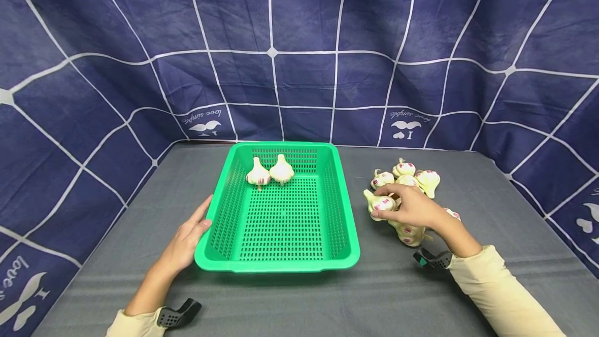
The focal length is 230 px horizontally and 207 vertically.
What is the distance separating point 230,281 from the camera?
43.5 cm

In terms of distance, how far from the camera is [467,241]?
14.47 inches

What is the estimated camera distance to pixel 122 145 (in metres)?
0.544

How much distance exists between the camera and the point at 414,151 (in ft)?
2.477

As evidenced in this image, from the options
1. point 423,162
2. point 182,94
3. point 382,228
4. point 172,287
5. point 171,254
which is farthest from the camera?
point 423,162

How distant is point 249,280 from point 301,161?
329mm

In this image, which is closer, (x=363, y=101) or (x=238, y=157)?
(x=238, y=157)

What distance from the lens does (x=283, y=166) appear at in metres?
0.577

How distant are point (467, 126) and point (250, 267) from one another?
73.5cm

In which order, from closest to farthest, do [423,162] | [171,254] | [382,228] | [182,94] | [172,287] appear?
[171,254], [172,287], [382,228], [182,94], [423,162]

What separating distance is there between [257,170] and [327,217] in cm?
21.5

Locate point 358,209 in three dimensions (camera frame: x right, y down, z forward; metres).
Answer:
(0.148, 0.113, 0.580)

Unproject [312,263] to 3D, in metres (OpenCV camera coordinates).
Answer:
(0.020, 0.164, 0.365)

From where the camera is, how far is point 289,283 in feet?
1.439

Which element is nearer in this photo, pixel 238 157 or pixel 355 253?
pixel 355 253

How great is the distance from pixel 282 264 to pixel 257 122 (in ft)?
1.604

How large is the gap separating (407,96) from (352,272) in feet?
1.654

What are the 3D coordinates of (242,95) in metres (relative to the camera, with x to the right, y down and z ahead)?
(-0.156, -0.223, 0.638)

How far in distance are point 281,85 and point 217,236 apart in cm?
42.2

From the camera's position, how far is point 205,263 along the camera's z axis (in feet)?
1.172

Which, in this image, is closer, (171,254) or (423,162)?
(171,254)

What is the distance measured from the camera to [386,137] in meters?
0.735

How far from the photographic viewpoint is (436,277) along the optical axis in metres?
0.452
